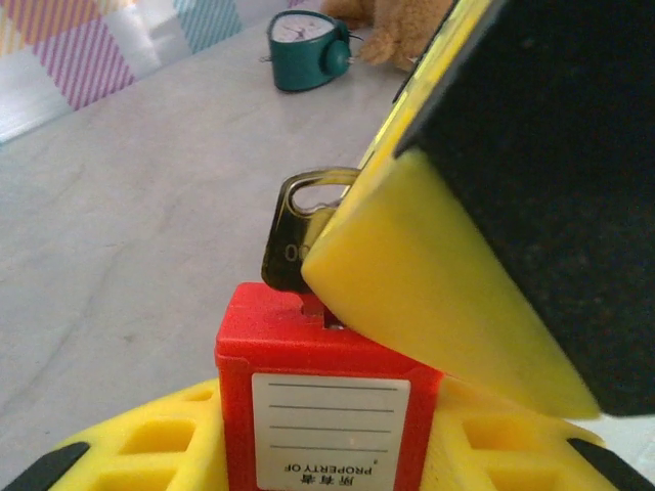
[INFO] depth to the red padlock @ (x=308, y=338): 65 mm.
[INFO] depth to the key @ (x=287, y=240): 67 mm.
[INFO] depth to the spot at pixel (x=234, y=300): 75 mm.
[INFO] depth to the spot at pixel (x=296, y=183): 70 mm.
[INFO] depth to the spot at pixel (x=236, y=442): 72 mm.
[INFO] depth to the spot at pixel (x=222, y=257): 317 mm.
